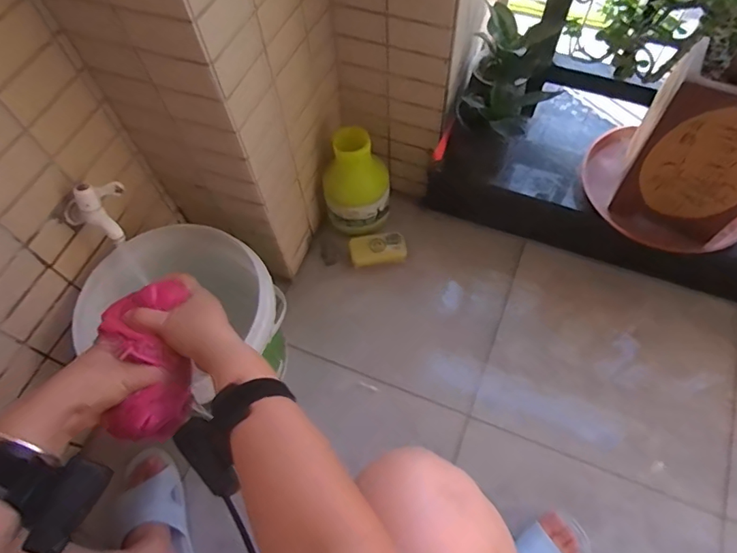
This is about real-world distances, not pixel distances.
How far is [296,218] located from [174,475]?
48.4 centimetres

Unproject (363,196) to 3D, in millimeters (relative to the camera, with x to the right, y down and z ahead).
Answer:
(-9, -148, 905)

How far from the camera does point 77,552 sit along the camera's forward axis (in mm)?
528

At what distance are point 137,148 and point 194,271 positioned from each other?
21.4 cm

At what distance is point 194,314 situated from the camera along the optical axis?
1.544ft

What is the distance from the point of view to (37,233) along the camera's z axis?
633 millimetres

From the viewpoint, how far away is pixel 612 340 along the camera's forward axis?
901 millimetres

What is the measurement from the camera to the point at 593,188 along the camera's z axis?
88.1 centimetres

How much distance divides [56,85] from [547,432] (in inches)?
34.10

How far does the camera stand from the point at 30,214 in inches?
24.31

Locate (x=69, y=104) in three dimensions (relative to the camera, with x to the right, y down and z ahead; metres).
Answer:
(-0.376, -0.216, 0.615)

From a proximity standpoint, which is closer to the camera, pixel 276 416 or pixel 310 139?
pixel 276 416

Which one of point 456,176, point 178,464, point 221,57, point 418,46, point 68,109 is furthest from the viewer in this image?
point 456,176

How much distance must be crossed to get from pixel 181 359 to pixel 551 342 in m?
0.668

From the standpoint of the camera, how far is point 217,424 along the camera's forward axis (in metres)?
0.436

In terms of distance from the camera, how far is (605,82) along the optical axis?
0.848m

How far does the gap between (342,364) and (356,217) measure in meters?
0.278

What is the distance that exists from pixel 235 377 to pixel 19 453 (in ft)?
0.562

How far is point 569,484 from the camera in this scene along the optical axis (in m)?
0.782

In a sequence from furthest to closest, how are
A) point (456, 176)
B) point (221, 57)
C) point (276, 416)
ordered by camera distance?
point (456, 176) > point (221, 57) > point (276, 416)

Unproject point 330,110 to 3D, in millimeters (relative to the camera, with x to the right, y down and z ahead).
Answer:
(-69, -298, 881)

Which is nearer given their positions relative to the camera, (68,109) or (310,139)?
(68,109)

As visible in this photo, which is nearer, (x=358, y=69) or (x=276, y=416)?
(x=276, y=416)
